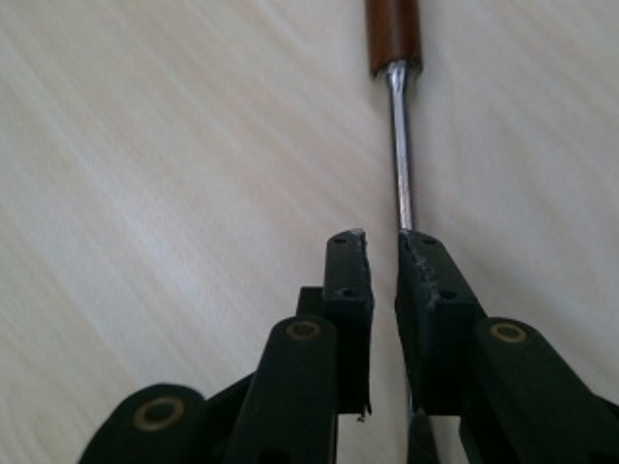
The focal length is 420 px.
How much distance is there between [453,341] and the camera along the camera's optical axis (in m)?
0.070

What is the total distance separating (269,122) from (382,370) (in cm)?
9.3

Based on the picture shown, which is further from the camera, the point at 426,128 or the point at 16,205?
the point at 16,205

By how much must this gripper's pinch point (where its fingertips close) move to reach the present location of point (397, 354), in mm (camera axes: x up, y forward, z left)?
(-33, 23, -12)

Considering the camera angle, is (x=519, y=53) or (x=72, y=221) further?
(x=72, y=221)

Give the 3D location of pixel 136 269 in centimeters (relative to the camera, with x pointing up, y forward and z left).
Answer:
(-1.3, 15.3, 6.1)

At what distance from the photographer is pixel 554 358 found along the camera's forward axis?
0.059 meters

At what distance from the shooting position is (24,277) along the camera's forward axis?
161mm

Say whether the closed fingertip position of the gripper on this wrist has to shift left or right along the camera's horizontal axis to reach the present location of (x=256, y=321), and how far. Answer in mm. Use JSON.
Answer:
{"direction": "left", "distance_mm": 34}

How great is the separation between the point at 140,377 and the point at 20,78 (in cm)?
12.5

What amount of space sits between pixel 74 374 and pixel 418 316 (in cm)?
13.3

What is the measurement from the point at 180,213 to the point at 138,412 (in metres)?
0.103

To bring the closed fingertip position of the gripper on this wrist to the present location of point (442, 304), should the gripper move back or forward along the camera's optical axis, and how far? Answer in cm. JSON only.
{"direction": "back", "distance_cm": 4.2}

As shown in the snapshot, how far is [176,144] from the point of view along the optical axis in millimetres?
155

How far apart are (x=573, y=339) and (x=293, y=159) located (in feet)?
0.354

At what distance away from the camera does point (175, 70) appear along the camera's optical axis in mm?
158

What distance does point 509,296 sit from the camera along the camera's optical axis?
0.426ft

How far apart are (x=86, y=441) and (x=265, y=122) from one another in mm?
128

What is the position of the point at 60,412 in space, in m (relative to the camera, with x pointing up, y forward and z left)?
(-0.064, 0.153, 0.087)

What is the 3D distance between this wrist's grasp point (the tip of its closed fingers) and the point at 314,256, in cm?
3.4

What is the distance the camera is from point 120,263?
154mm

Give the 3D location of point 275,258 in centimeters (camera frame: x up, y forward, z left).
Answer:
(-0.9, 14.5, 1.1)

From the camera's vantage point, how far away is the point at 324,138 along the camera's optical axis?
0.146 meters

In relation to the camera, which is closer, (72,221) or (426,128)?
(426,128)

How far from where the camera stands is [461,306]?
0.069 meters
